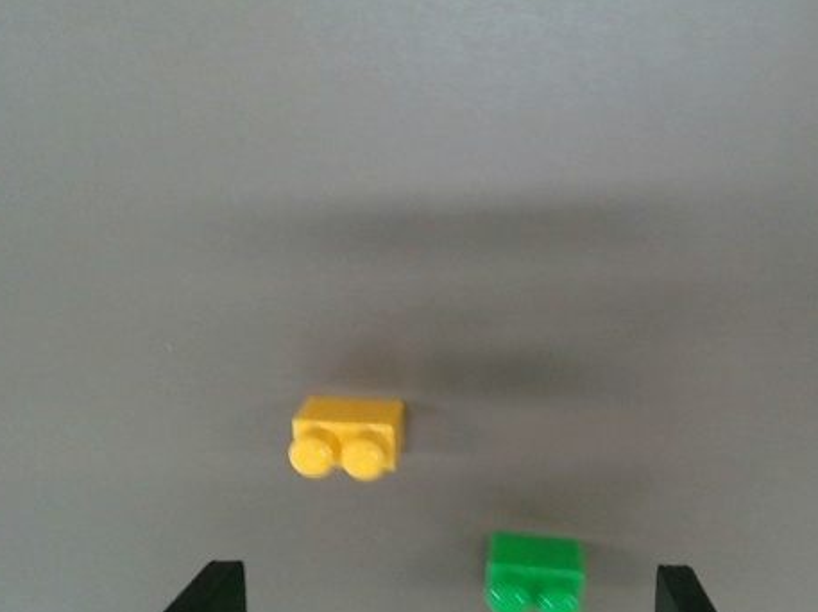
Would sliding the yellow block seen at (x=349, y=435) rightward in the image start closing the horizontal gap to the green two-stud brick seen at (x=537, y=577)?
(A) yes
(B) no
A
From the camera's spot, on which side of the green two-stud brick seen at (x=537, y=577) should I tell someone to look for the yellow block seen at (x=349, y=435), left or right?
(A) right
(B) left
B
